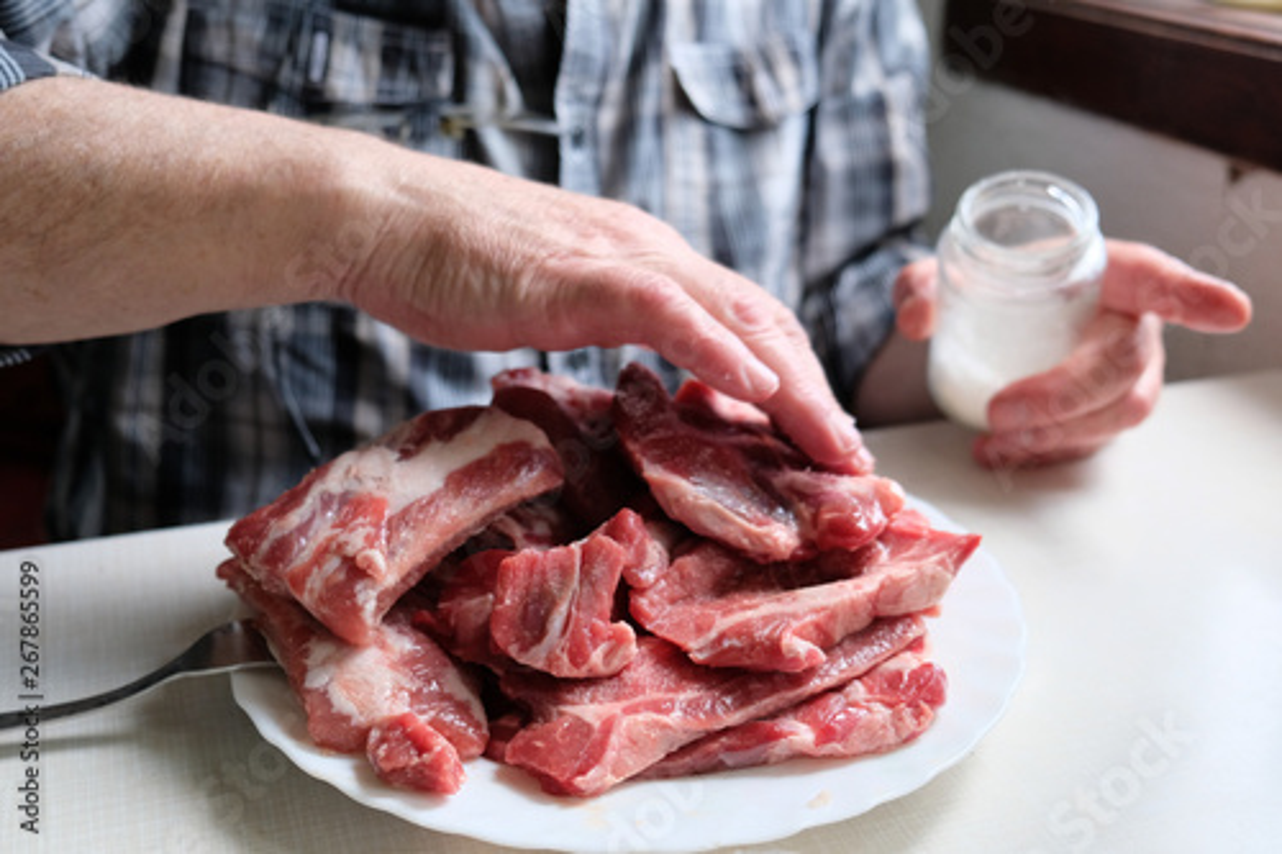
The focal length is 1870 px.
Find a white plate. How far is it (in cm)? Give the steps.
Position in the image: (701, 801)
Endpoints: (308, 770), (1001, 709)
Size in the image = sqrt((1001 - 308)**2 + (770 - 709)**2) = 696 px
Actual size ~ 20.1 cm
Depth = focal length * actual size / size in the image = 1870 * 20.1 / 696 = 54.0 cm
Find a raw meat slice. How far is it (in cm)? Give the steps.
Position in the image: (665, 709)
Endpoints: (506, 755), (921, 632)
Size in the image = sqrt((921 - 506)**2 + (755 - 632)**2) = 433 px
Actual size ~ 12.8 cm
Depth = focal length * actual size / size in the image = 1870 * 12.8 / 433 = 55.3 cm
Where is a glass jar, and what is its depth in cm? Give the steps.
Position in the image: (1011, 288)
Endpoints: (957, 421), (1057, 178)
Size in the image = sqrt((1057 - 957)**2 + (421 - 178)**2) = 263 px
Actual size ~ 10.5 cm
Depth = focal length * actual size / size in the image = 1870 * 10.5 / 263 = 74.7 cm
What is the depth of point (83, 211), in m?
0.644
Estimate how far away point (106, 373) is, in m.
0.815
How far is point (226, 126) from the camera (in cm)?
65.5
